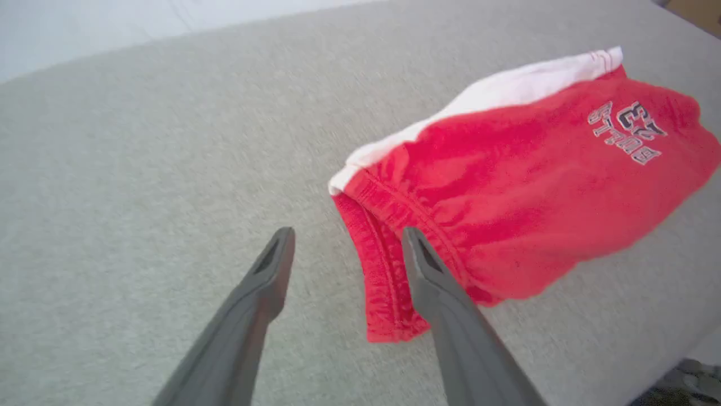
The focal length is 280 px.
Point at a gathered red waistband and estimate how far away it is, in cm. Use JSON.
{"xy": [383, 270], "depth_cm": 15.2}
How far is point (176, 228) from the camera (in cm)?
17.6
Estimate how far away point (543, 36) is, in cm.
30.8
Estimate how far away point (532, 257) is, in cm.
16.1
